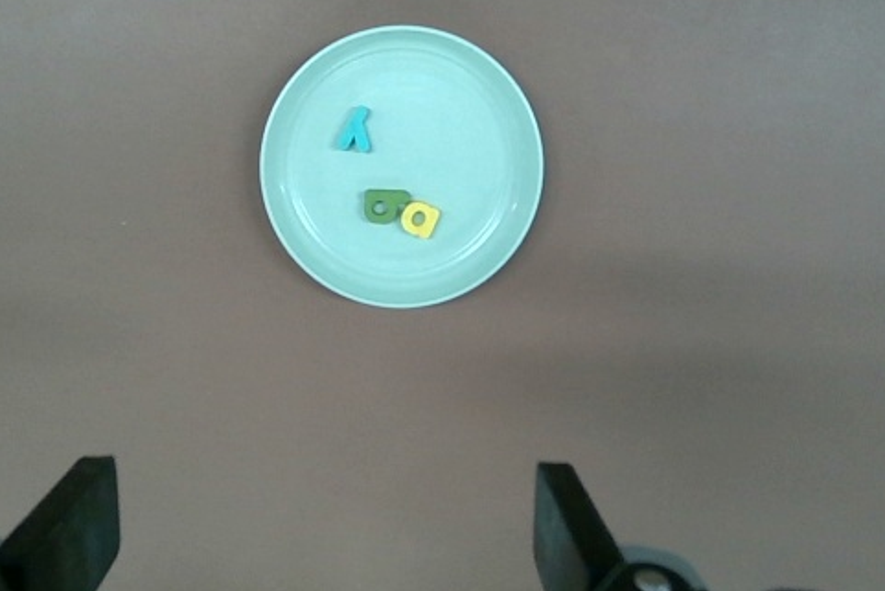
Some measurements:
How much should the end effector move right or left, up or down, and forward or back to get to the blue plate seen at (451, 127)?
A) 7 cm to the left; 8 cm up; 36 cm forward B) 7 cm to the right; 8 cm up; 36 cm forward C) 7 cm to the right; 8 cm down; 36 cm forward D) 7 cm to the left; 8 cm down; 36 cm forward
B
